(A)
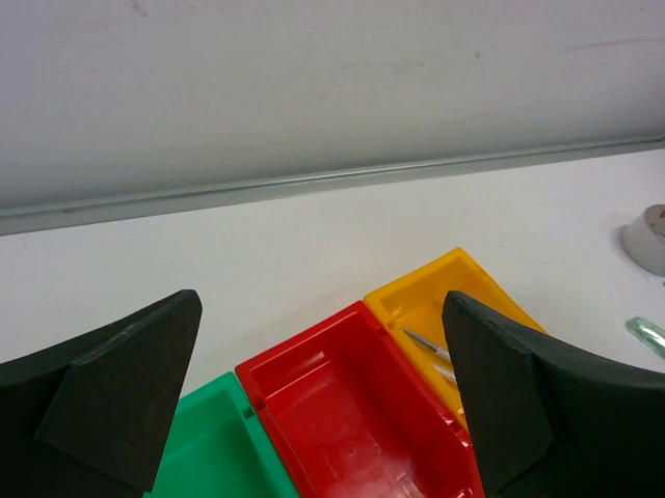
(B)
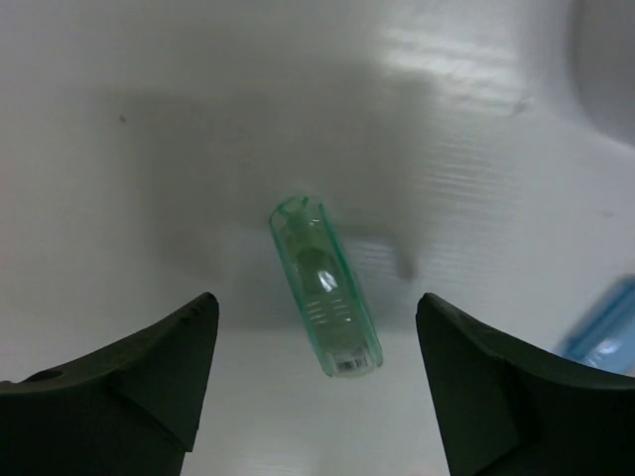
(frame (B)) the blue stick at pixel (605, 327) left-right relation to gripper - right
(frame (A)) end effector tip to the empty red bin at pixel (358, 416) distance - 24.6 centimeters
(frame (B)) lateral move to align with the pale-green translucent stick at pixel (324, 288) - 0.3 centimeters to the right
